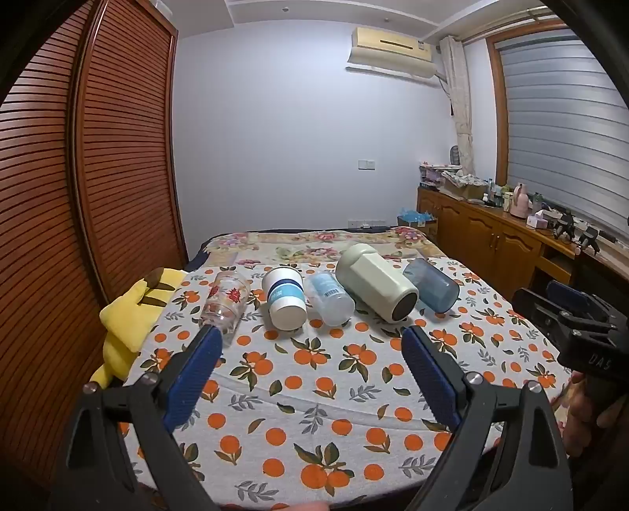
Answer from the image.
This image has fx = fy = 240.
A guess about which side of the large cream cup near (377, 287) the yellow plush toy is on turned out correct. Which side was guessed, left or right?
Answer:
Left.
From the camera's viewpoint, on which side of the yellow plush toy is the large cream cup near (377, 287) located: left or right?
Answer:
Right.
